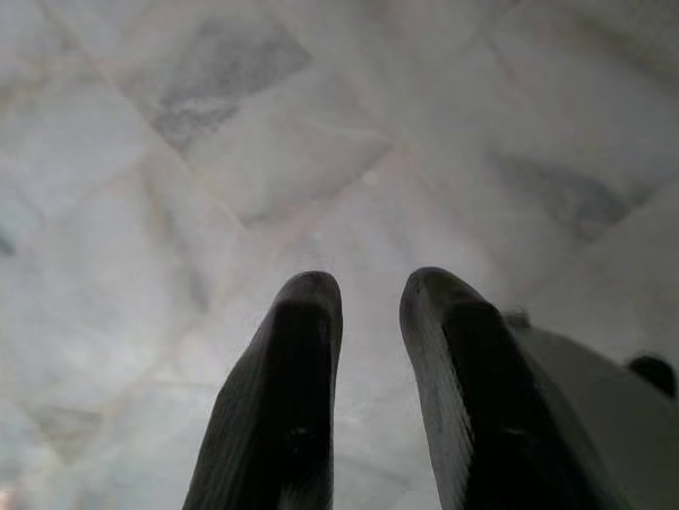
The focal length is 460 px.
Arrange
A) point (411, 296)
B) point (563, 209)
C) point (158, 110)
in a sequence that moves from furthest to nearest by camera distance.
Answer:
point (158, 110), point (563, 209), point (411, 296)

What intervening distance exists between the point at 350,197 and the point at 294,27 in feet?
0.889

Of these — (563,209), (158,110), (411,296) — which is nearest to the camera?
(411,296)

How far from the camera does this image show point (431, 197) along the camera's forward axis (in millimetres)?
652

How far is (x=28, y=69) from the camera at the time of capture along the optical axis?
79.7cm

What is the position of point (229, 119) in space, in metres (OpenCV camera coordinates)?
(-0.166, -0.203, 0.690)

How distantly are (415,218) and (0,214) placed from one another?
0.697m

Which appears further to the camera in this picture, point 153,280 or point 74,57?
point 74,57

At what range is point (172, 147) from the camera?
0.703m

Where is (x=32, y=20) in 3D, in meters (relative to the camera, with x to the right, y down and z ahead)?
(-0.540, -0.411, 0.804)

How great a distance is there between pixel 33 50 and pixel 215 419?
969 mm

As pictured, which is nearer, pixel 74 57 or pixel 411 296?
pixel 411 296

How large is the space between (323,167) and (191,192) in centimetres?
20.2

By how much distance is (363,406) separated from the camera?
0.646 metres

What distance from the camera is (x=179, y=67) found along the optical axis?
0.717m

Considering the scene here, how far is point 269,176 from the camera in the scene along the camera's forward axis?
0.677 meters

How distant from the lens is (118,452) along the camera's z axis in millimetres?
689

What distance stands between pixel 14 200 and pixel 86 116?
192 mm

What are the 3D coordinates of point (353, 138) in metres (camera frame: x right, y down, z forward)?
(0.020, -0.167, 0.666)

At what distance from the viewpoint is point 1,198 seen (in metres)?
0.782

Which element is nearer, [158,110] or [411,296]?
[411,296]

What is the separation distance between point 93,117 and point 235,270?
0.362 metres

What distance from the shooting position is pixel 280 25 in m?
0.690
